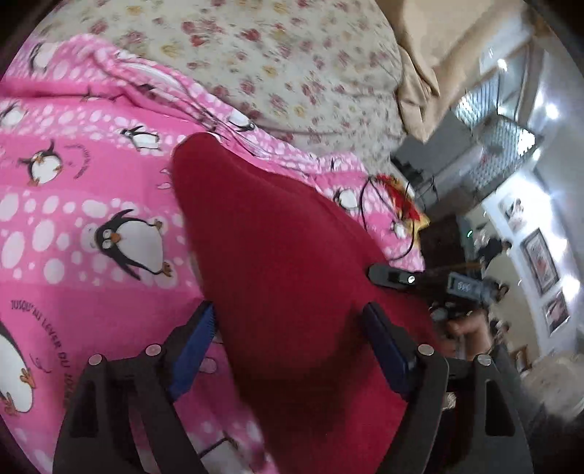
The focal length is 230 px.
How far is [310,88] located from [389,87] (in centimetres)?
31.0

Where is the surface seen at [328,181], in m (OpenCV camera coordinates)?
(0.070, -0.125, 0.427)

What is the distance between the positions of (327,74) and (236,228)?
0.455 m

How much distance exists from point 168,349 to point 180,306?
0.121 ft

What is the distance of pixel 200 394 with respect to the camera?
79mm

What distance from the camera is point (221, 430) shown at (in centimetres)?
7.4

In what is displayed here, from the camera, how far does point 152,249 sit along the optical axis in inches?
4.41

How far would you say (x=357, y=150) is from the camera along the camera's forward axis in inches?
21.09

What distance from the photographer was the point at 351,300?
0.393 feet

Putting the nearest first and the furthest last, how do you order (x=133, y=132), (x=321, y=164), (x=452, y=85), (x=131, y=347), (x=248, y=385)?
(x=131, y=347) < (x=248, y=385) < (x=133, y=132) < (x=321, y=164) < (x=452, y=85)

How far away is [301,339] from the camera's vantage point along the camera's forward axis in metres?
0.105

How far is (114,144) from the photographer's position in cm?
14.4

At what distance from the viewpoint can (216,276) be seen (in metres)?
0.119

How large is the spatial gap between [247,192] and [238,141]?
21.0cm

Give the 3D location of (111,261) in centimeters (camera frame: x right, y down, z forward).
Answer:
(-9.5, 0.9, 9.0)

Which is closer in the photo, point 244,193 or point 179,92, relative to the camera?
point 244,193

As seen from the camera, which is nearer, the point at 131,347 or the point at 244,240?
the point at 131,347

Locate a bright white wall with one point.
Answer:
[529, 189]
